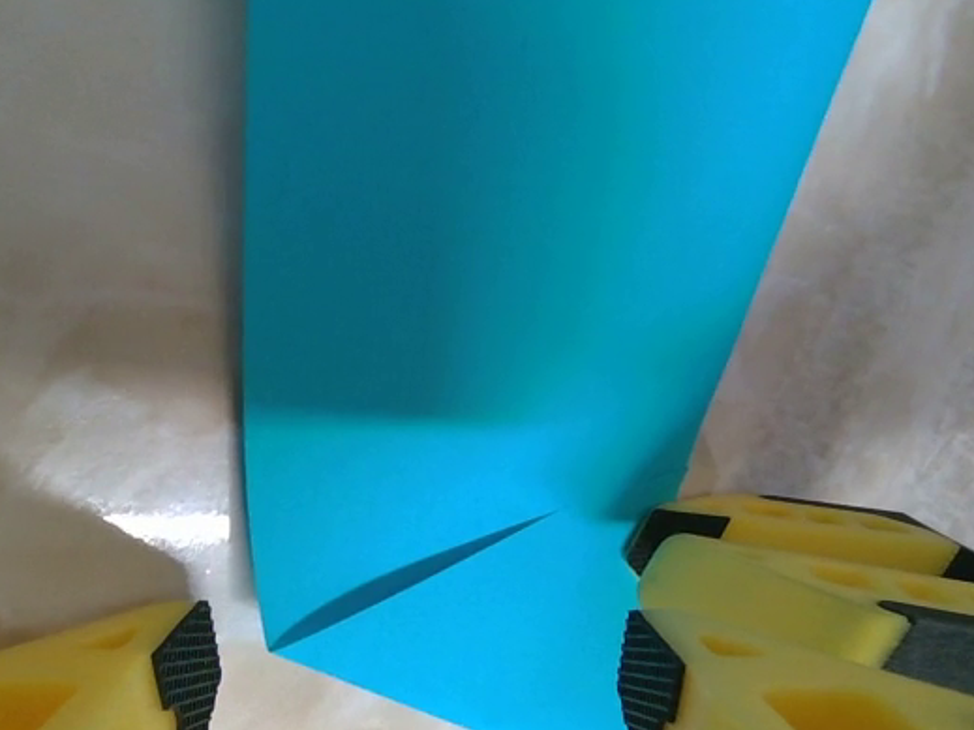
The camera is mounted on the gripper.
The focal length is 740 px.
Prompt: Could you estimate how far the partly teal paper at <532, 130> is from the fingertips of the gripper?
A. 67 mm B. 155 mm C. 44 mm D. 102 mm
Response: A. 67 mm

